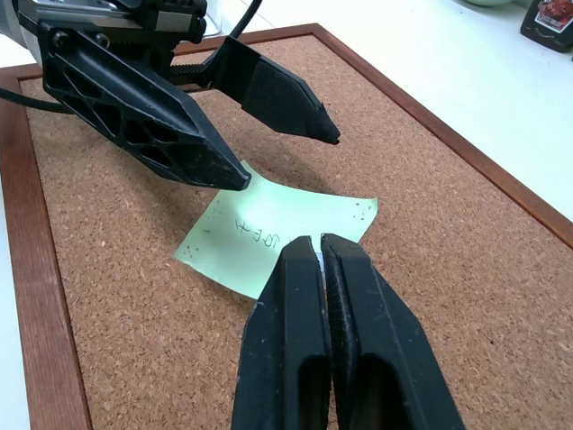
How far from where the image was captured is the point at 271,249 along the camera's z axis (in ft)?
0.575

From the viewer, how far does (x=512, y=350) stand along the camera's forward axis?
0.166m

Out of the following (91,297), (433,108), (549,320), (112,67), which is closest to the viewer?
(112,67)

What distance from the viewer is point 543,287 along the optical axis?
191 mm

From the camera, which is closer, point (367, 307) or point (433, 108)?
point (367, 307)

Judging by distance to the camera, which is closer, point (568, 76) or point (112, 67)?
point (112, 67)

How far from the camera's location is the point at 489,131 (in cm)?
28.8

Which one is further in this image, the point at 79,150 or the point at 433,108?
the point at 433,108

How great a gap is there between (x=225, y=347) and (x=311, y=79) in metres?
0.231

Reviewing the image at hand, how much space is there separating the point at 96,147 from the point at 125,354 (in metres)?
0.135

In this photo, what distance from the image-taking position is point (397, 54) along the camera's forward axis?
0.355 m

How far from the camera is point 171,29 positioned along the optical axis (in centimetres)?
14.5

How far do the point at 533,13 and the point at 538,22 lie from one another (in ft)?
0.039

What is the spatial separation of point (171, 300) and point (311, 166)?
12.0 centimetres

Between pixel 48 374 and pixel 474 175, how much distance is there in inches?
10.40

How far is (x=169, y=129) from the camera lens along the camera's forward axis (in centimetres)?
11.1

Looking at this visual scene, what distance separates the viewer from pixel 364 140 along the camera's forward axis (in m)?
0.255

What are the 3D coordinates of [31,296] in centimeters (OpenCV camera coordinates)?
(-11.4, 3.6, 15.4)

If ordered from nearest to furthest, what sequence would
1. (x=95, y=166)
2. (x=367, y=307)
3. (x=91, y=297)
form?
1. (x=367, y=307)
2. (x=91, y=297)
3. (x=95, y=166)

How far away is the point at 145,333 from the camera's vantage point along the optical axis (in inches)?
5.94

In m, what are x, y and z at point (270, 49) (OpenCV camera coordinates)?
(-0.014, -0.153, 0.324)

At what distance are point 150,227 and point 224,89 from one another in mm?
84

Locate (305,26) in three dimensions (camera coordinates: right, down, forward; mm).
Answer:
(20, -191, 356)
